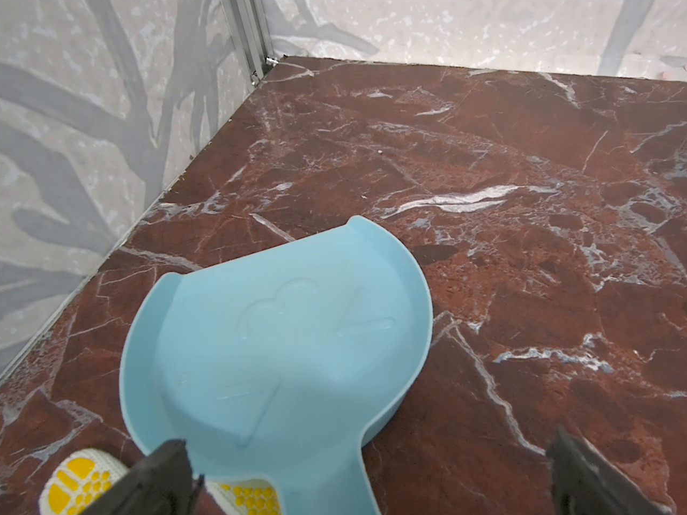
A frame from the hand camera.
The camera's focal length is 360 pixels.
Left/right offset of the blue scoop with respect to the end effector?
0.048 meters left.

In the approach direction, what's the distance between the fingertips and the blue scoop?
0.083 meters.

